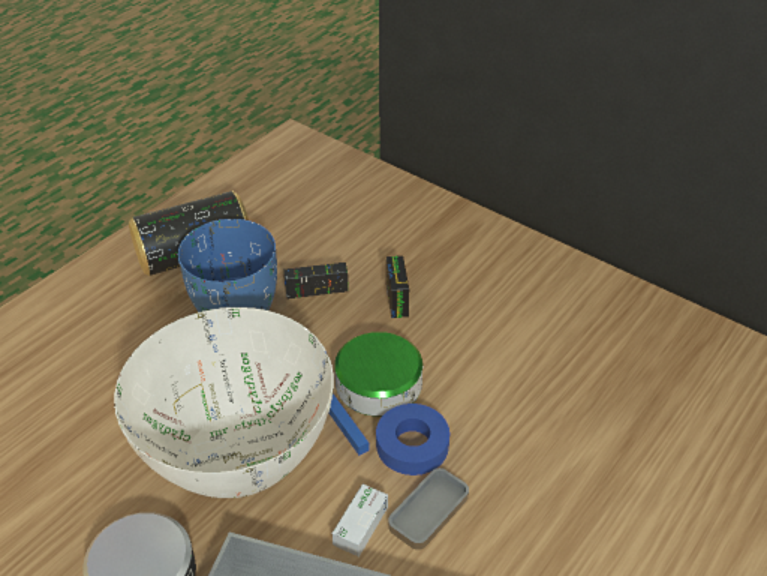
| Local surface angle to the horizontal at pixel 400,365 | 0° |
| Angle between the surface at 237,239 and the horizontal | 87° |
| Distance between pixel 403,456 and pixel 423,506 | 0.05 m |
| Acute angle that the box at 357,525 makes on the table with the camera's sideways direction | 63° |
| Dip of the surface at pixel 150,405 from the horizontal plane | 65° |
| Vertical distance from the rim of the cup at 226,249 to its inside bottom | 0.07 m |
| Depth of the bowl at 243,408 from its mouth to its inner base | 0.10 m |
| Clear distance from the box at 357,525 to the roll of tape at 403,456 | 0.04 m |
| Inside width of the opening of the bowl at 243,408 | 0.18 m |
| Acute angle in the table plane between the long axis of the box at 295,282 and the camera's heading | 80° |
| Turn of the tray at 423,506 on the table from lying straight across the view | 50° |
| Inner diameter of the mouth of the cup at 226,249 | 0.10 m |
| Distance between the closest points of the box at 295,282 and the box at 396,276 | 0.04 m |
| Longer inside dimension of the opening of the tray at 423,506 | 0.07 m |
